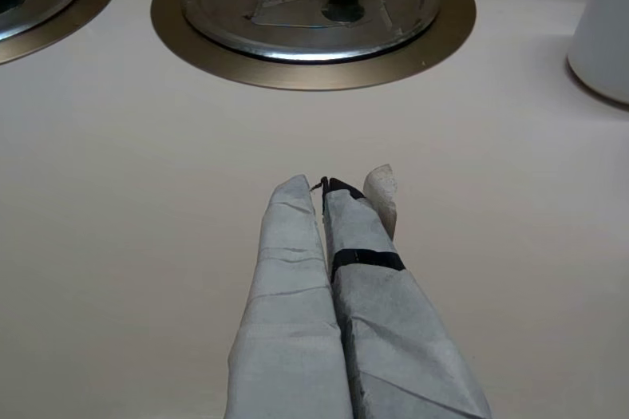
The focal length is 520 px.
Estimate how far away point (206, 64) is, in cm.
40.6
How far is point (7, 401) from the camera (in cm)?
23.6
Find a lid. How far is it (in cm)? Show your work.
Location: (286, 1)
Edge pixels: (182, 0), (439, 0)
Size in the image = 439 - 182 = 257 px
Real size ≈ 23.0 cm
Distance from the camera = focal length · real size / size in the image = 520 · 23.0 / 257 = 46.5 cm
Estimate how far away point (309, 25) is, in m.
0.433
